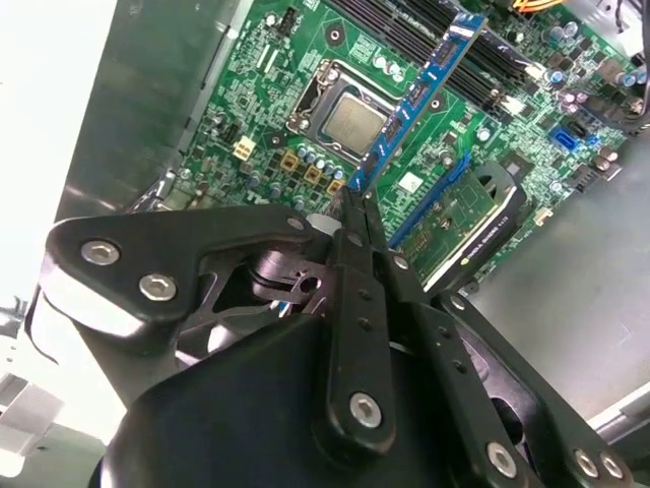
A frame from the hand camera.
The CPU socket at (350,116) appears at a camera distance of 10.1 inches.
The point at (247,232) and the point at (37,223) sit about 3.8 inches from each other.
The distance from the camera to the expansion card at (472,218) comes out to 8.8 inches.
